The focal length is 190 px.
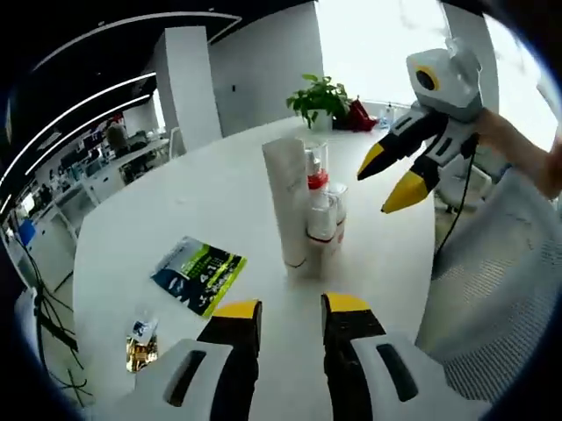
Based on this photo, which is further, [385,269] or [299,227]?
[385,269]

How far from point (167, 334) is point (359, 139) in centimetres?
97.5

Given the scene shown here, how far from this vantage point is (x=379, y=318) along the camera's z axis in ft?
0.60

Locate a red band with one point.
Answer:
[316, 175]

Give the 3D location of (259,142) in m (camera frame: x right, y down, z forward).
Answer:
(-0.127, -0.344, 0.889)

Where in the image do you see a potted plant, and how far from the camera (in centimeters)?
(320, 101), 86.8 centimeters

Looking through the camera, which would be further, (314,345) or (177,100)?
(177,100)

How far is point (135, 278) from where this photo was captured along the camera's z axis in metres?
0.26

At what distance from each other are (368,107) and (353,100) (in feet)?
4.29

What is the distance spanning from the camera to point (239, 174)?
0.57m

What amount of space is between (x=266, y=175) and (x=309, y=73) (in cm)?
238.1

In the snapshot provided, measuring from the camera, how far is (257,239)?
326 millimetres

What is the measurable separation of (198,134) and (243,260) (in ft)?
9.39

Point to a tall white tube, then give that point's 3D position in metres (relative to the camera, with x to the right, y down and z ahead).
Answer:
(287, 203), at (0.003, -0.006, 0.174)

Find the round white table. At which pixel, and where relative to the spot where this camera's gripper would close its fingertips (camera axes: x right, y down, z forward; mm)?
(202, 202), offset (-214, -73, 332)

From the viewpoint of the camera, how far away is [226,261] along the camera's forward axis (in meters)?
0.29

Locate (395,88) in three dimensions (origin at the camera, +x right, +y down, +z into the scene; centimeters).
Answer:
(134.3, -148.7, 158.9)

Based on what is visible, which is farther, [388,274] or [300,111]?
[300,111]

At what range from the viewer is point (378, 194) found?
0.40 m

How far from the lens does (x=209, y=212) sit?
41.2cm

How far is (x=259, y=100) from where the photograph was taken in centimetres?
268.9
